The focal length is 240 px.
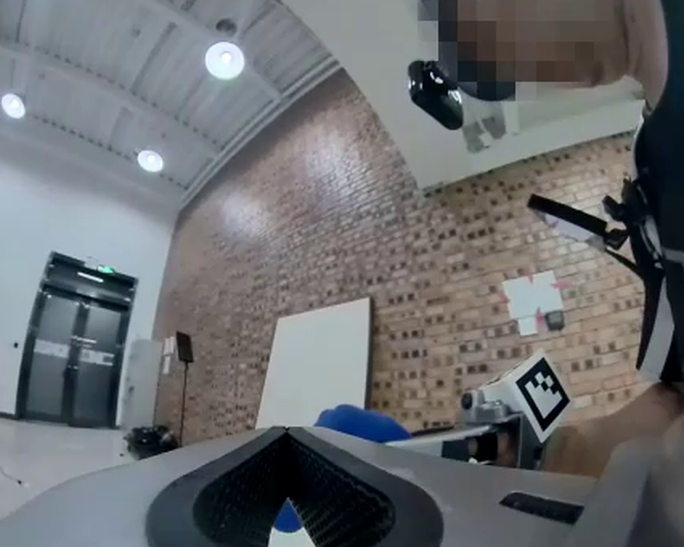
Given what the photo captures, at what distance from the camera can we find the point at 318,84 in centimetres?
365.5

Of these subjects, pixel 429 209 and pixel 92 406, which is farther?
pixel 92 406

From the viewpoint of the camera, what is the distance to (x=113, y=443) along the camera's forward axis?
2196 millimetres

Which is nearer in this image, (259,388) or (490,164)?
(490,164)

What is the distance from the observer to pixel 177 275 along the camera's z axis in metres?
4.16

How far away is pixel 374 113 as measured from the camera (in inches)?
100.56

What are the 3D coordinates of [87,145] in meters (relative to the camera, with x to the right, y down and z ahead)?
(-5.628, -3.362, 3.493)

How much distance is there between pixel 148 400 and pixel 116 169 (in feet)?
17.80

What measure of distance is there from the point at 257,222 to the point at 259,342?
1620 millimetres

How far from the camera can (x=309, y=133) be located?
10.348 feet

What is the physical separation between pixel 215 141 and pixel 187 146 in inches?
28.02

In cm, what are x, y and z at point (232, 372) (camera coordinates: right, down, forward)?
(-115.5, 107.0, 227.6)

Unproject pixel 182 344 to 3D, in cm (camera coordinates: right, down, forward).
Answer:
(-196.9, 86.2, 250.5)

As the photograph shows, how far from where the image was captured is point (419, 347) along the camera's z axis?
1.48 metres

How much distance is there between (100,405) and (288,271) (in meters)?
4.90

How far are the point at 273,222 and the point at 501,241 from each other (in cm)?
228.8

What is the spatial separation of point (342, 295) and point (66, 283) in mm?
5405

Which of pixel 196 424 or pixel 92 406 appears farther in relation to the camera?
pixel 92 406

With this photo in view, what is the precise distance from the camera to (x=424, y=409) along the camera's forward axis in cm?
131.5

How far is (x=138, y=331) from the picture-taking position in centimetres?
395.2

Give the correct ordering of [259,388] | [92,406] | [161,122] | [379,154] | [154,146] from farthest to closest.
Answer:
[154,146], [161,122], [92,406], [379,154], [259,388]

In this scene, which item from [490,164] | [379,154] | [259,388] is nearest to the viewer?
[490,164]

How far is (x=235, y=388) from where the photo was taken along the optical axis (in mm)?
2160
